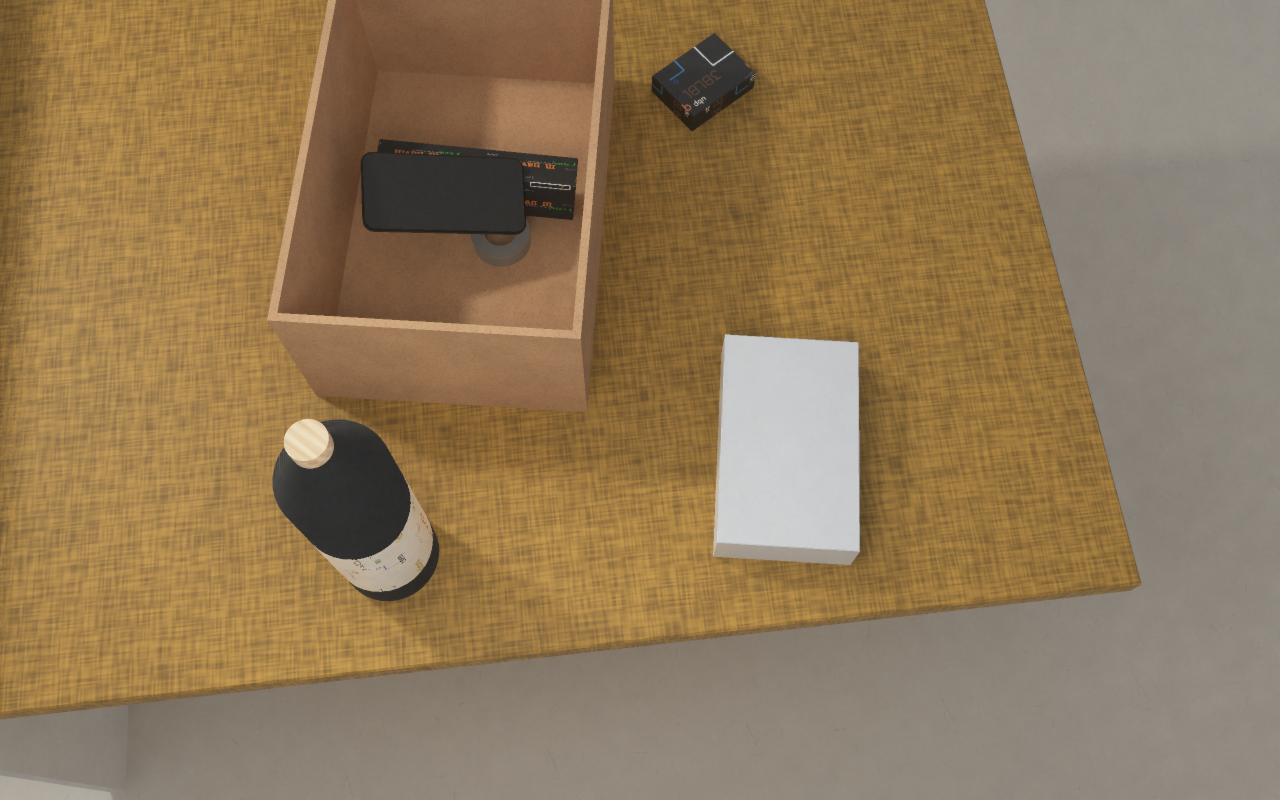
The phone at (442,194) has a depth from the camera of 114 centimetres.
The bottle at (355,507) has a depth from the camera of 86 centimetres.
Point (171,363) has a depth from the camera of 117 centimetres.
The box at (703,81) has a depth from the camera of 126 centimetres.
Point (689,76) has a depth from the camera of 126 centimetres.
